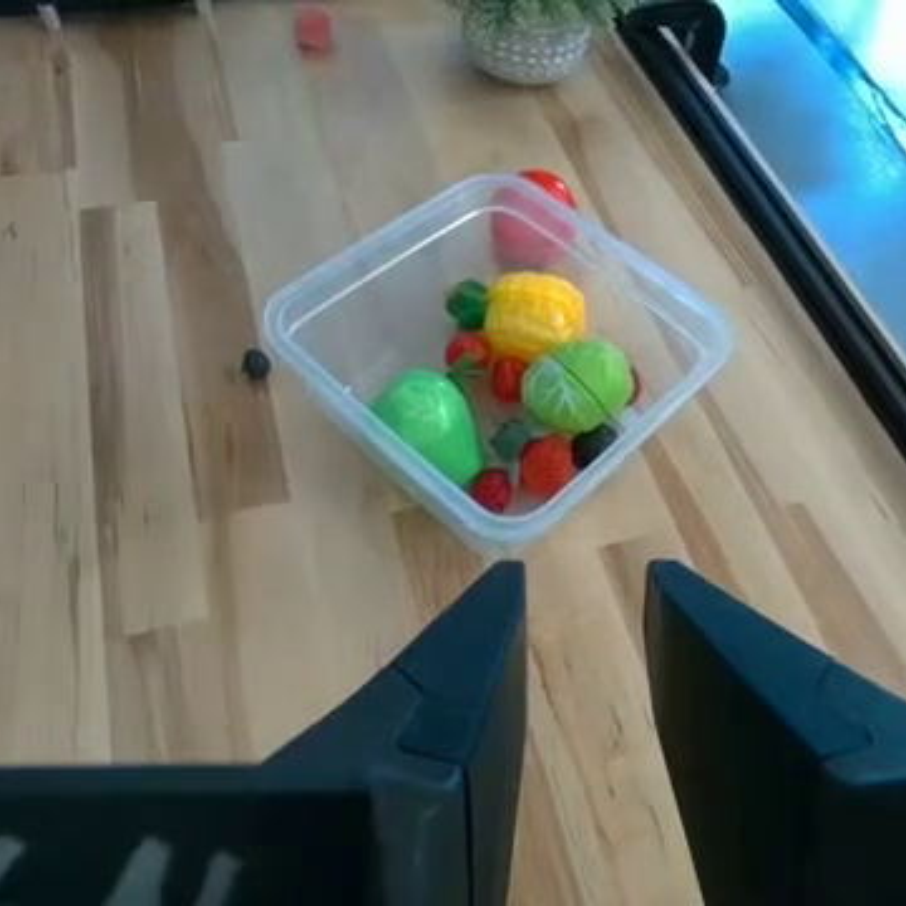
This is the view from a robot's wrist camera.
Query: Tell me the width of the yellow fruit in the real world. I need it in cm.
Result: 5.0 centimetres.
